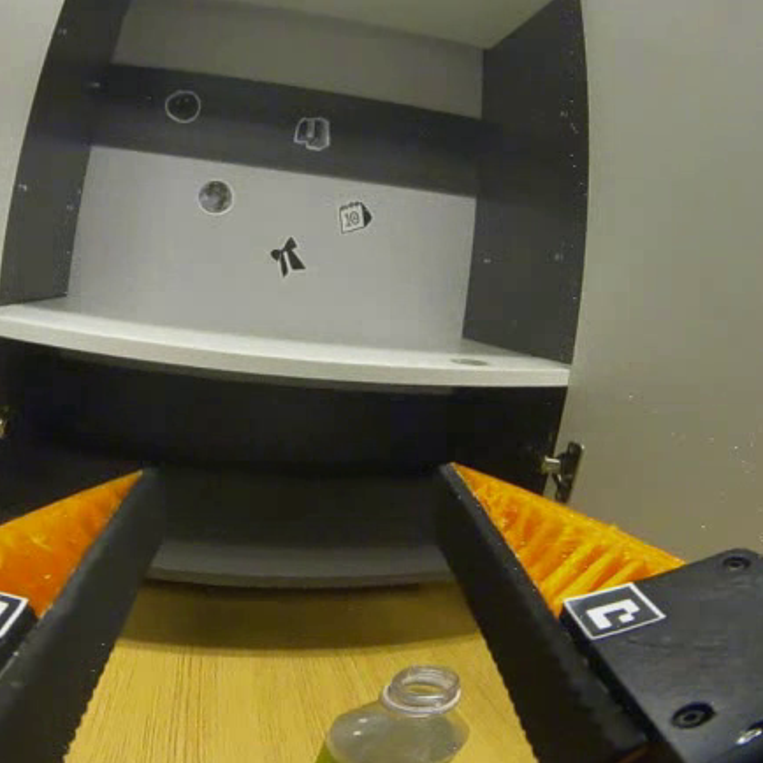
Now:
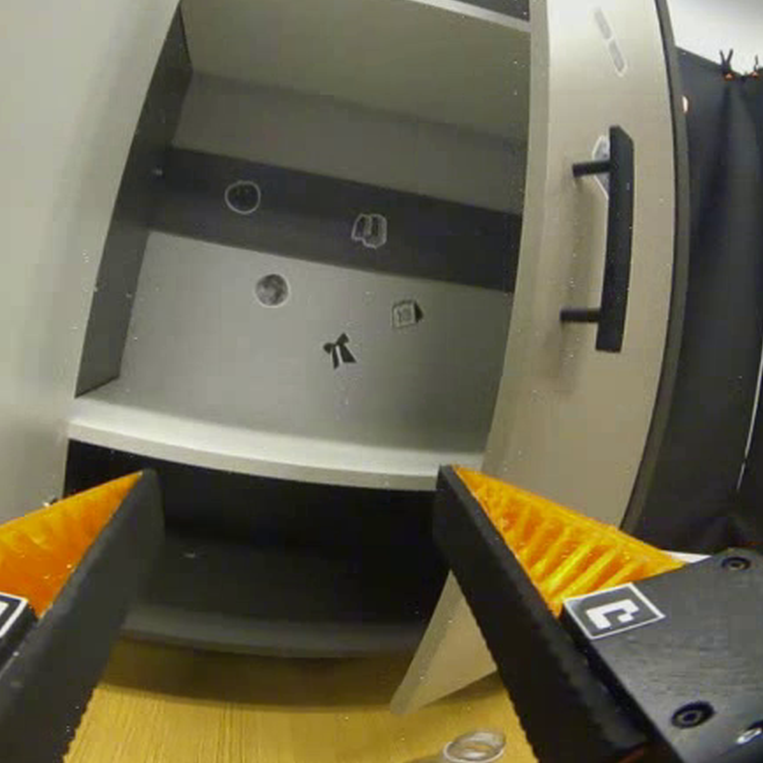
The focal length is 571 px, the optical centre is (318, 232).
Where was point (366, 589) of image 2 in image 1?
[329, 504]
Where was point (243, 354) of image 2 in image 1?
[188, 259]
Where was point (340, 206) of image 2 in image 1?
[281, 112]
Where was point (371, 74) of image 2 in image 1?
out of view
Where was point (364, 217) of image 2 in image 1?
[306, 120]
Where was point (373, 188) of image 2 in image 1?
[314, 93]
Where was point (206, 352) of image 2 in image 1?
[150, 259]
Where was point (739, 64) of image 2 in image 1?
out of view
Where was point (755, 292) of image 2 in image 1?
hidden
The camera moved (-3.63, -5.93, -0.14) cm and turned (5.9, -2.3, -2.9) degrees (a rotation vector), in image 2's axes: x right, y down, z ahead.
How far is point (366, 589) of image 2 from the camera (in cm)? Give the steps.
Same point in image 1: (329, 504)
Lens distortion: too large to triangulate
Estimated depth ≈ 49.1 cm
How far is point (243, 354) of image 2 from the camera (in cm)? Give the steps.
Same point in image 1: (188, 259)
Lens distortion: too large to triangulate
Estimated depth ≈ 63.5 cm
